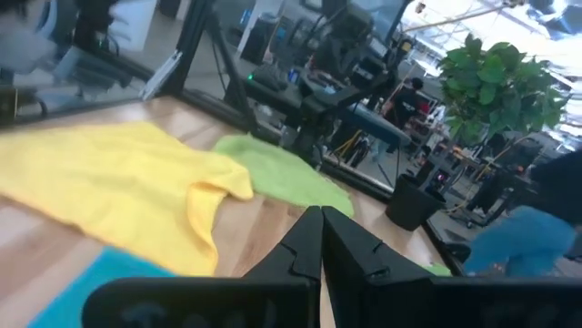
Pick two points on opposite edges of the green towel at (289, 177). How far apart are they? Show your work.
Actual span ~ 31.6 cm
Endpoints: (213, 148), (350, 201)
Span in the image = sqrt((350 - 213)**2 + (201 - 148)**2) = 147 px
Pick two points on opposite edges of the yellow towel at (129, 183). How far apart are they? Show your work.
Actual span ~ 25.3 cm
Endpoints: (15, 133), (213, 220)
Span in the image = sqrt((213 - 15)**2 + (220 - 133)**2) = 216 px
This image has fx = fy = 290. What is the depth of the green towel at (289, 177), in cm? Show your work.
Distance from the camera = focal length * actual span / span in the image = 290 * 31.6 / 147 = 62.3 cm
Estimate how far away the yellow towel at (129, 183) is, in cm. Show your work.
Distance from the camera = focal length * actual span / span in the image = 290 * 25.3 / 216 = 34.0 cm
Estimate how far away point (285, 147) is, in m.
0.76
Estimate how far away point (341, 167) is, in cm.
81.2
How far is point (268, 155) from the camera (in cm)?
67.3
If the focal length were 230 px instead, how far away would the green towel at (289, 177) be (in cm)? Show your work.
Distance from the camera = focal length * actual span / span in the image = 230 * 31.6 / 147 = 49.4 cm
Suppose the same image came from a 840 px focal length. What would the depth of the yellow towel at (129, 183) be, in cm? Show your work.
Distance from the camera = focal length * actual span / span in the image = 840 * 25.3 / 216 = 98.4 cm
